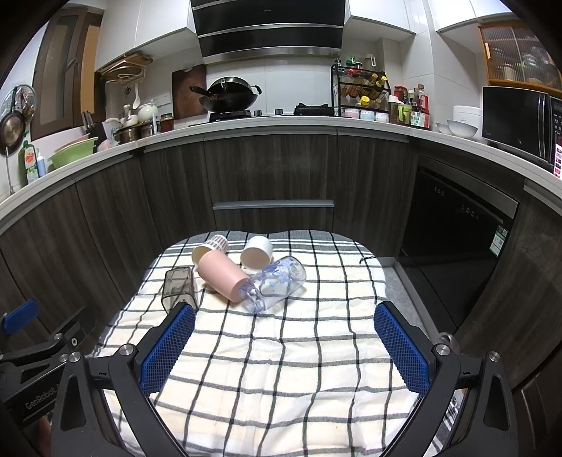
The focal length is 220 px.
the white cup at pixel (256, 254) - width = 0.063 m.
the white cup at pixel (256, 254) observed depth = 0.470 m.
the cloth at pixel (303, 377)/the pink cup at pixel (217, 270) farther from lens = The pink cup.
